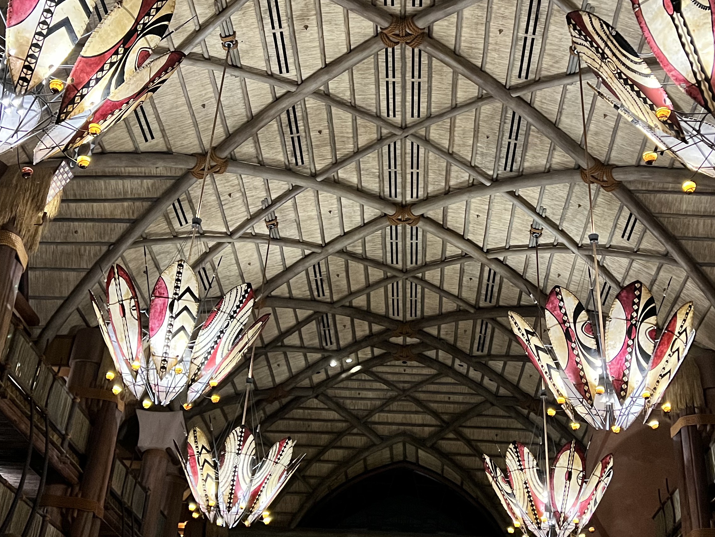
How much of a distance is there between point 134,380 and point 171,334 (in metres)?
0.93

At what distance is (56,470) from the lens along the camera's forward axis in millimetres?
23402

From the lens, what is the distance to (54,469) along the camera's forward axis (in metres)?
23.2

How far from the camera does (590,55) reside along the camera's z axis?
11.6 m

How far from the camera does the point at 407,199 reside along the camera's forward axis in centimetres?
2496

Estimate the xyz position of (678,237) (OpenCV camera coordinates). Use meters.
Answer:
(7.45, -0.73, 22.47)

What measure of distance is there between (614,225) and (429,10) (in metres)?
7.89

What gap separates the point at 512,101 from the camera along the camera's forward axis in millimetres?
20310

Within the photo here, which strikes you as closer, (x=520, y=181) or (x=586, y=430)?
(x=520, y=181)

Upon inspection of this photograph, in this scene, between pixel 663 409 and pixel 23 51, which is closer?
pixel 23 51

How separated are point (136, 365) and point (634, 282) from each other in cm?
864

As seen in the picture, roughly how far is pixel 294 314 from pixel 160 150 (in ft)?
34.1

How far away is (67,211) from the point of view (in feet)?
75.8

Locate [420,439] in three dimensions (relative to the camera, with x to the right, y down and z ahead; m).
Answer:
(2.48, 6.66, 38.78)

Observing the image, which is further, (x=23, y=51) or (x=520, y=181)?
(x=520, y=181)

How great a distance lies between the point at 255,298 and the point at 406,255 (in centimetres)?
711

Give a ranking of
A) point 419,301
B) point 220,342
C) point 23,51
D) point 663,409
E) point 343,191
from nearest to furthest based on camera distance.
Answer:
point 23,51 < point 220,342 < point 663,409 < point 343,191 < point 419,301

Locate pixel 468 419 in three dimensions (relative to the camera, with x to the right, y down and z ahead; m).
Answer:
(4.19, 5.67, 37.20)

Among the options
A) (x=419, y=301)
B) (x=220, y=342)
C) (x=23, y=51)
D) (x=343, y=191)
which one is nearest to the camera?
(x=23, y=51)

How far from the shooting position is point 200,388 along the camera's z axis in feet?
53.9

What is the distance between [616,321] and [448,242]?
10826 mm

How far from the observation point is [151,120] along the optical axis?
21.4 m

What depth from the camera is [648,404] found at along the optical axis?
16.6 meters
